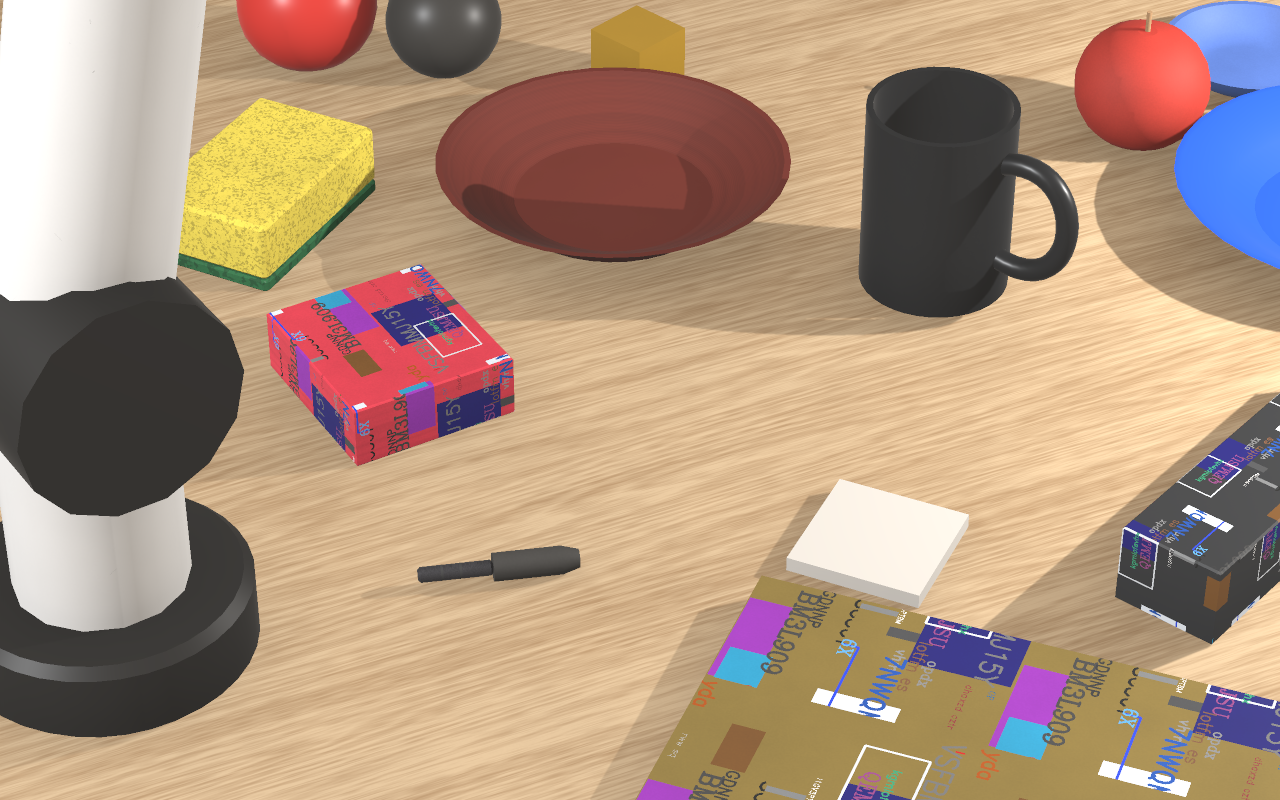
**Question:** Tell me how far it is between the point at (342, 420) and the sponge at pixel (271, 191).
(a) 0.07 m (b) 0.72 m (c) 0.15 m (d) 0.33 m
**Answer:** (c)

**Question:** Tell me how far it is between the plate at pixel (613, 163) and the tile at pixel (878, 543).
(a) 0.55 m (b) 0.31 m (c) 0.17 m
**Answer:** (b)

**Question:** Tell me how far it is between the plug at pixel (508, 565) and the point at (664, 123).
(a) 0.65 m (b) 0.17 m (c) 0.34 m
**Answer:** (c)

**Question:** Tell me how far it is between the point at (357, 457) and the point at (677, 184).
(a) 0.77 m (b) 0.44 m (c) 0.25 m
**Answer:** (c)

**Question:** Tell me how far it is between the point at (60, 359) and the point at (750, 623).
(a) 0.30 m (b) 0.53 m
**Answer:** (a)

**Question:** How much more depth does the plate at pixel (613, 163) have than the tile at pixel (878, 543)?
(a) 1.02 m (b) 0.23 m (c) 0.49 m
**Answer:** (b)

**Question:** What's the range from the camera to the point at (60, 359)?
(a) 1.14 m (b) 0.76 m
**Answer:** (a)

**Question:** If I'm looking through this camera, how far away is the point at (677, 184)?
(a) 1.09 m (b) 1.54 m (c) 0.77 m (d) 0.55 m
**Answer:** (b)

